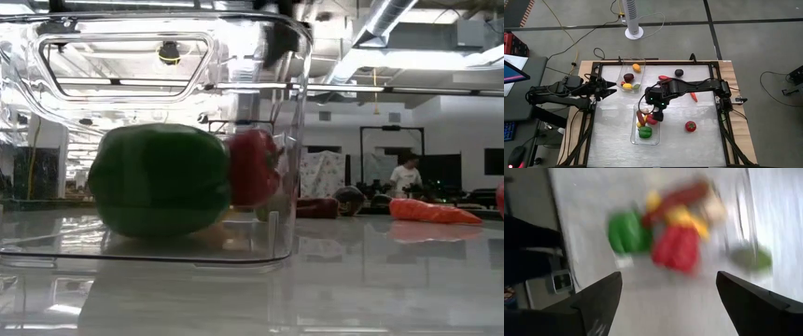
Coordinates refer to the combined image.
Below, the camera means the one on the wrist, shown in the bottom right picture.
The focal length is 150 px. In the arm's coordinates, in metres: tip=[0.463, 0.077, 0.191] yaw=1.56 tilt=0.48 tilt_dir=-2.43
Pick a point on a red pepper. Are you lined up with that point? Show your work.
Red pepper: pixel (677, 249)
Where the gripper would land: (686, 266)
Offset right in the image ≈ -0.012 m
Offset up in the image ≈ 0.022 m
Image right, in the arm's axes = (cos(yaw), sin(yaw)) = (cos(1.56), sin(1.56)) = (0.011, 1.000)
Image up, in the arm's axes = (-sin(yaw), cos(yaw)) = (-1.000, 0.011)
Move = offset right * image right + offset up * image up = -0.012 * (0.011, 1.000) + 0.022 * (-1.000, 0.011) = (-0.022, -0.012) m
Target = tip + move = (0.463, 0.077) + (-0.022, -0.012) = (0.441, 0.065) m
Length of the move = sqrt((-0.022)^2 + (-0.012)^2) = 0.025 m
Lined up (within 0.02 m)? 0.025 >= 0.02, so no
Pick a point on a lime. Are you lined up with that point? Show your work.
Lime: pixel (749, 256)
Where the gripper would land: (686, 266)
Offset right in the image ≈ 0.093 m
Offset up in the image ≈ 0.012 m
Image right, in the arm's axes = (cos(yaw), sin(yaw)) = (cos(1.56), sin(1.56)) = (0.011, 1.000)
Image up, in the arm's axes = (-sin(yaw), cos(yaw)) = (-1.000, 0.011)
Move = offset right * image right + offset up * image up = 0.093 * (0.011, 1.000) + 0.012 * (-1.000, 0.011) = (-0.011, 0.093) m
Target = tip + move = (0.463, 0.077) + (-0.011, 0.093) = (0.452, 0.170) m
Length of the move = sqrt((-0.011)^2 + 0.093^2) = 0.094 m
Lined up (within 0.02 m)? 0.094 >= 0.02, so no
